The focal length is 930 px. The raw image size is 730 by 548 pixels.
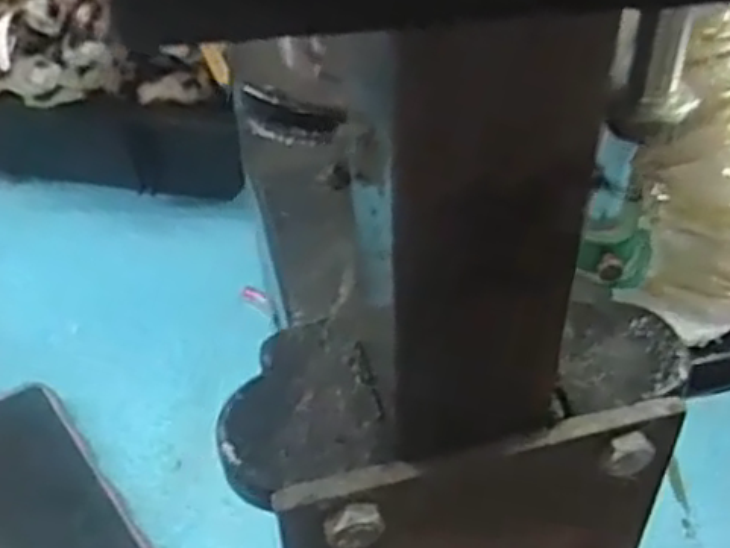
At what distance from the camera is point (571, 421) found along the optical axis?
17.2 cm

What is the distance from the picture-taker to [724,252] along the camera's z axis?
24.7 centimetres

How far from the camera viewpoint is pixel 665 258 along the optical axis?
257 mm

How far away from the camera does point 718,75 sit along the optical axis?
23.2 cm
